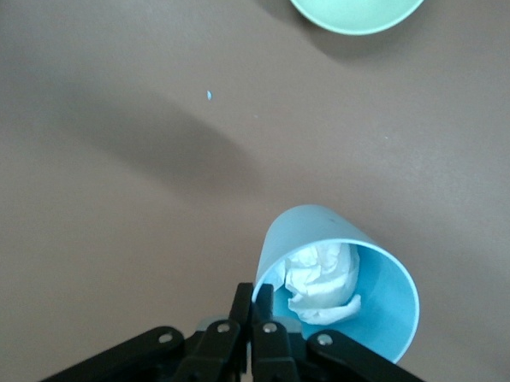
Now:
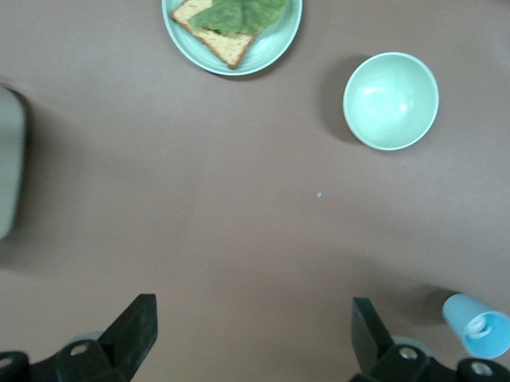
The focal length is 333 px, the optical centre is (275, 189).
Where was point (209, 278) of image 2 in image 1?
[2, 190]
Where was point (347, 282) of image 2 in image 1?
[227, 246]
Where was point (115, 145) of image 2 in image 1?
out of view
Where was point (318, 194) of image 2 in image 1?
[210, 95]
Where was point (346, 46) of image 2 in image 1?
out of view
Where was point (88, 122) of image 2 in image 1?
out of view
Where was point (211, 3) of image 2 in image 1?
out of view
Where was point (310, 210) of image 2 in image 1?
[189, 119]
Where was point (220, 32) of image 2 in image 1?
out of view
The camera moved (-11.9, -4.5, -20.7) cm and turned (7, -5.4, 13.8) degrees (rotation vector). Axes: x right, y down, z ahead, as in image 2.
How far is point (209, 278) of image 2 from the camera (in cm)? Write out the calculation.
Match in image 1: (2, 190)
Lens distortion: small
Without the rotation = (2, 190) rotated by (-7, 5.4, -13.8) degrees = (58, 288)
Disparity in x = 58 − 209 = -151 px
Pixels from centre = 58 − 275 = -217 px
Depth = (focal length × move right − pixels from centre × move ahead) / disparity = (333 × (-11.9) − (-217) × (-20.7)) / (-151) = (-3962.7 − 4491.9) / (-151) = -8454.6 / (-151) = 56.0 cm
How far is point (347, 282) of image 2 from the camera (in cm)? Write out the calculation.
Match in image 1: (227, 246)
Lens distortion: small
Without the rotation = (227, 246) rotated by (-7, 5.4, -13.8) degrees = (278, 294)
Disparity in x = 278 − 347 = -69 px
Pixels from centre = 278 − 275 = 3 px
Depth = (focal length × move right − pixels from centre × move ahead) / disparity = (333 × (-11.9) − 3 × (-20.7)) / (-69) = (-3962.7 − (-62.1)) / (-69) = -3900.6 / (-69) = 56.5 cm
